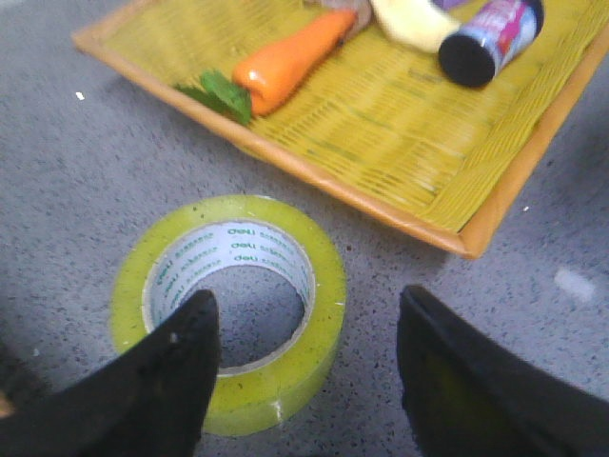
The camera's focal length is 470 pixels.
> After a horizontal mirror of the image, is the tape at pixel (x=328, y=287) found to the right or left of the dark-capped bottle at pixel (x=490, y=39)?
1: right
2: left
1
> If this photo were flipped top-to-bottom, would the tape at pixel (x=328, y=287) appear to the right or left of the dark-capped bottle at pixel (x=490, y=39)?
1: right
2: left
2
